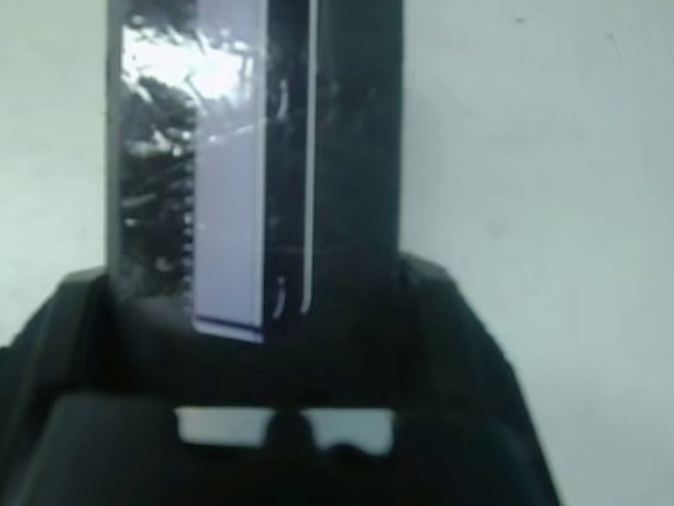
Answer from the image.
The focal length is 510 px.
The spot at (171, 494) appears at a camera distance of 0.04 m.
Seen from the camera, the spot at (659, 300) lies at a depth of 0.19 m.
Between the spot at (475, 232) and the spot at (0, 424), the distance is 0.15 m.
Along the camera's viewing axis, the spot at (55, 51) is 0.15 m out.
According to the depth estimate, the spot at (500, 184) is 0.18 m from the camera.
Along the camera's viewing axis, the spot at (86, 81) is 0.15 m out.
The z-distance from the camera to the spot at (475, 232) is 0.17 m.
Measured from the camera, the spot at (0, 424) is 0.06 m away.
